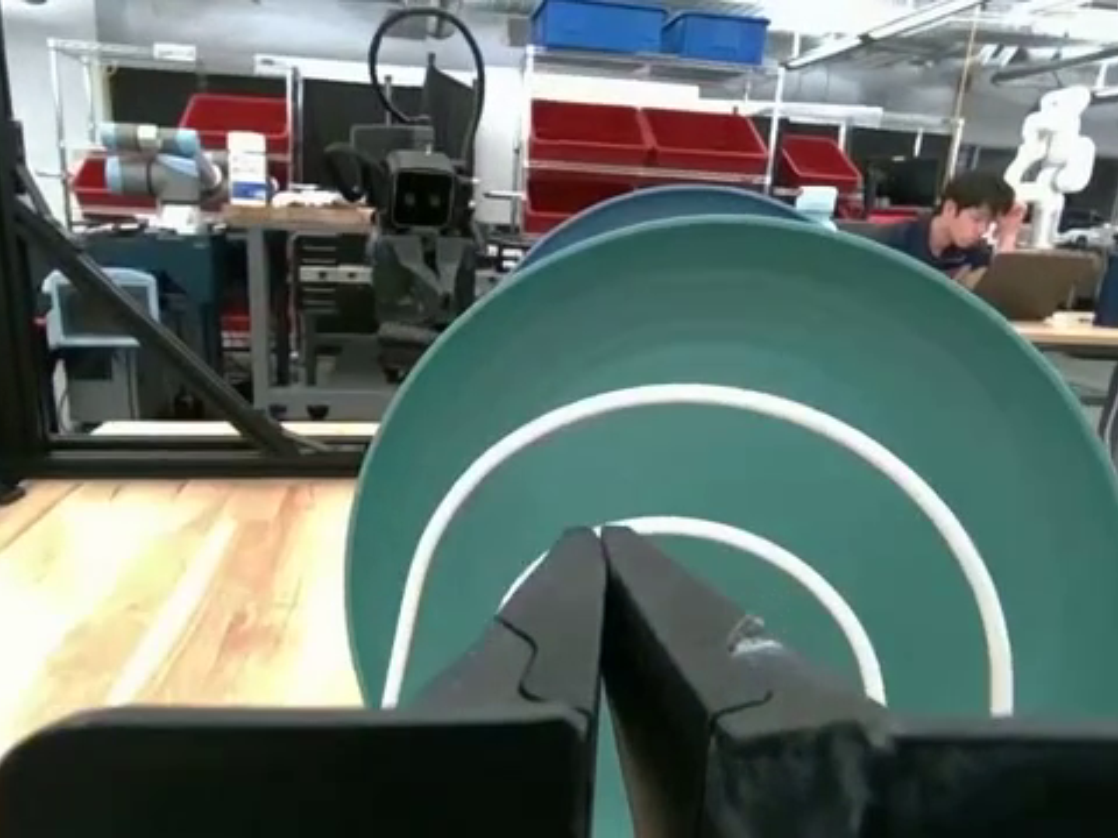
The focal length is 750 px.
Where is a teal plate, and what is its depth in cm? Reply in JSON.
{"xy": [755, 371], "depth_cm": 23.0}
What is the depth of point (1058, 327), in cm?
226.0
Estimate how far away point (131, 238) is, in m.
2.23
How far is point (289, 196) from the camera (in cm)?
227.7
